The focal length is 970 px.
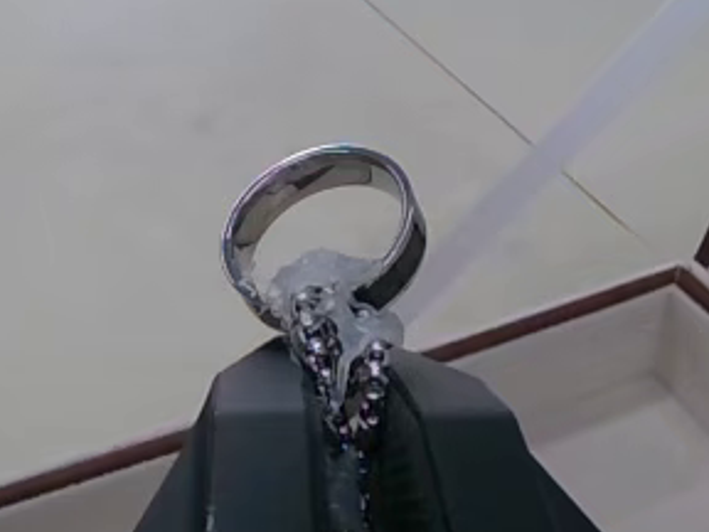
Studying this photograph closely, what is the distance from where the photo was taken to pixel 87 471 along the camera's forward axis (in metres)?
0.173

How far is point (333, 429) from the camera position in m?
0.087

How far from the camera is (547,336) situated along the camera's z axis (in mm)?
218

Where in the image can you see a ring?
(326,225)

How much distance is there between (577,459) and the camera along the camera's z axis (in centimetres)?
22.2

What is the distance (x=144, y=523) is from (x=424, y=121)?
0.309 m

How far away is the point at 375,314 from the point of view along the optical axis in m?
0.101

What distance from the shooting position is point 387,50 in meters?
0.413

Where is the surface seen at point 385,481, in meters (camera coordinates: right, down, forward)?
(0.002, 0.018, 0.082)

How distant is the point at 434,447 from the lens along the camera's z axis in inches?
2.95

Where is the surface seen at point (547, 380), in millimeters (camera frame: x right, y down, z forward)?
(43, 26, 222)

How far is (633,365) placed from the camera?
23.1 centimetres

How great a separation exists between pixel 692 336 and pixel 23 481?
149mm
